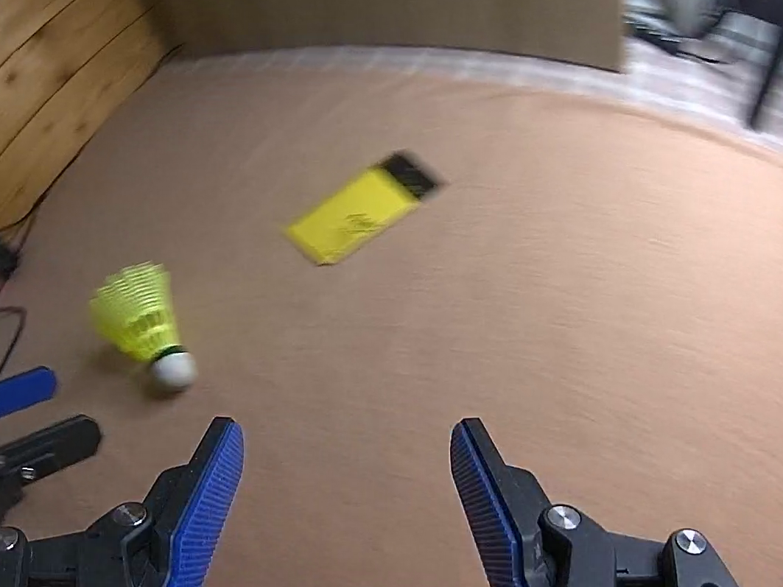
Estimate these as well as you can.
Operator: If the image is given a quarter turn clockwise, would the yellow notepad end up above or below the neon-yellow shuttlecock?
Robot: below
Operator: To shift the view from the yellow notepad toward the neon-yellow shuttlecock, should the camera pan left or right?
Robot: left
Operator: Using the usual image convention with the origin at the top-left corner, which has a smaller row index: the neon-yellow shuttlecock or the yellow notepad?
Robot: the yellow notepad
